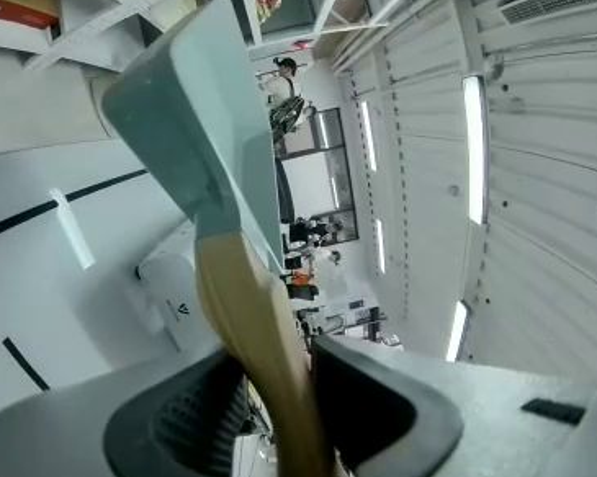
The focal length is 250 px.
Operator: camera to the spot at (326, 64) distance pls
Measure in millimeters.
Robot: 4173 millimeters
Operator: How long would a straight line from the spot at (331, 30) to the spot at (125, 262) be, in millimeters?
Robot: 1998 millimeters
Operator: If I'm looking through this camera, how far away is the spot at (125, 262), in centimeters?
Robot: 24.0 centimeters
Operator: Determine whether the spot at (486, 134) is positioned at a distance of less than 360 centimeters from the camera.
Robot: yep
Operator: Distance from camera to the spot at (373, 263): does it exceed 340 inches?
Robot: nope
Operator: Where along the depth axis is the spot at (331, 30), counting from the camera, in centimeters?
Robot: 144.5 centimeters
